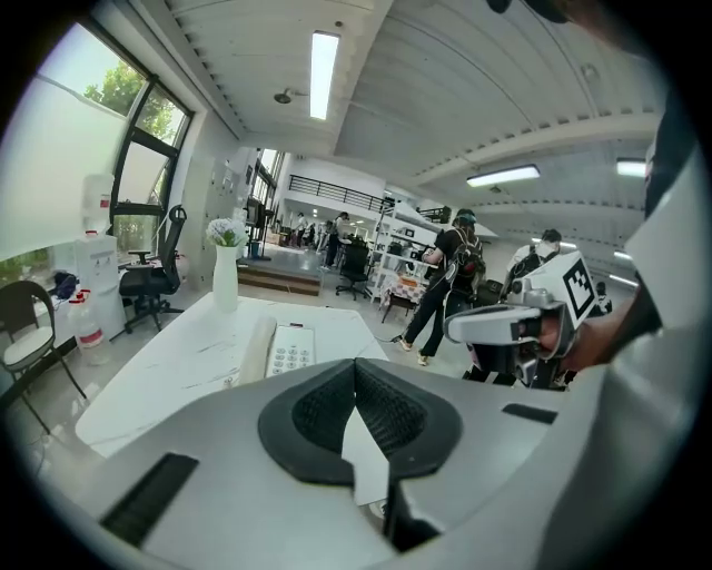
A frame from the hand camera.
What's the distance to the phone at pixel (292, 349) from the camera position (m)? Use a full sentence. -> The depth of the phone at pixel (292, 349) is 0.39 meters.
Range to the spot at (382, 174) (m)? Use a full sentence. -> The camera sees the spot at (382, 174) at a depth of 3.29 meters.
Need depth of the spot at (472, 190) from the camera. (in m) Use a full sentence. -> The distance from the camera to the spot at (472, 190) is 3.07 meters.
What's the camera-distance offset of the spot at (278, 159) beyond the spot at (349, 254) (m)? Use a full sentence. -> In this image, the spot at (278, 159) is behind the spot at (349, 254) by roughly 1.23 meters.
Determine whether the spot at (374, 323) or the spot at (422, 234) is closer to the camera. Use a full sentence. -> Of the spot at (374, 323) and the spot at (422, 234), the shallower in depth is the spot at (374, 323).
